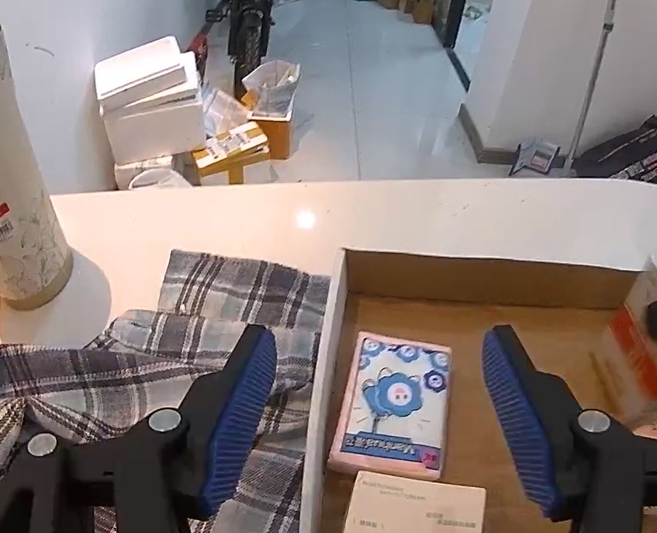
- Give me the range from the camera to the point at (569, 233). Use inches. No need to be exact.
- approximately 13 inches
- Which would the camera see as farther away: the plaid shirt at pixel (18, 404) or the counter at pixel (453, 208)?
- the counter
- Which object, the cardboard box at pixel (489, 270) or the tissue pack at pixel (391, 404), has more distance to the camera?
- the cardboard box
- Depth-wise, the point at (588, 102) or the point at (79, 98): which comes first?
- the point at (79, 98)
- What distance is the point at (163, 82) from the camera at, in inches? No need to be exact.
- approximately 41 inches
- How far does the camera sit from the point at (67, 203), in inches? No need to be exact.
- approximately 13 inches
